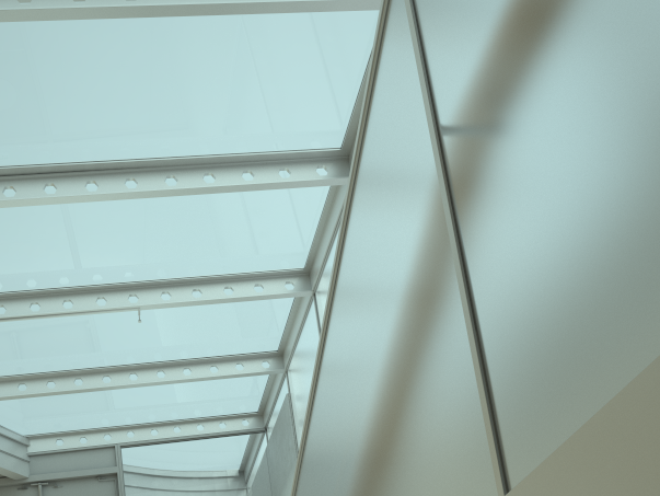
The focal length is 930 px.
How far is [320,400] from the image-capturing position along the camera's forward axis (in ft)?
7.94

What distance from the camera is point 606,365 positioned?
1.07 metres

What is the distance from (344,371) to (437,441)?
24.5 inches

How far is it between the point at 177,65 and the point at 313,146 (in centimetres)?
141

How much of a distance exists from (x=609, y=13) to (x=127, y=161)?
6.72 meters

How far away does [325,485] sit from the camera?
237 cm

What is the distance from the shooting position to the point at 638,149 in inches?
41.5

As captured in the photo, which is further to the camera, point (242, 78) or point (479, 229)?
point (242, 78)

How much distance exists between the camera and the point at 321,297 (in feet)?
30.1

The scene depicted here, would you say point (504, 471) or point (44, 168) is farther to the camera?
point (44, 168)

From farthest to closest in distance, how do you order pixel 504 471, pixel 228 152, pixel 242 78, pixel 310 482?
pixel 228 152 → pixel 242 78 → pixel 310 482 → pixel 504 471

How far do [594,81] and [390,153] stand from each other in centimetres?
74

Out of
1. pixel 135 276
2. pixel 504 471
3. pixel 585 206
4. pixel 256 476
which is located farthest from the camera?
pixel 256 476

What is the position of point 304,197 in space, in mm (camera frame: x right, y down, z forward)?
(-216, -395, 8519)

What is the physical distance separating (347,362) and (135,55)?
5.02 meters

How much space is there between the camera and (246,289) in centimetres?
933

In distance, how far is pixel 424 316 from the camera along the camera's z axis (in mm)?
1667

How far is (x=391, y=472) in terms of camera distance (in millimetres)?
1828

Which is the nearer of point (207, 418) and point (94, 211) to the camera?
point (94, 211)

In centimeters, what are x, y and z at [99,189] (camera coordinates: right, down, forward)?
(-174, -41, 753)

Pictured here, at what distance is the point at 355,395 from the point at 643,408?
3.84ft

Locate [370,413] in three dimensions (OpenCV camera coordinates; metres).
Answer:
(0.09, 0.33, 1.97)

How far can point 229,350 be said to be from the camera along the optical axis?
418 inches
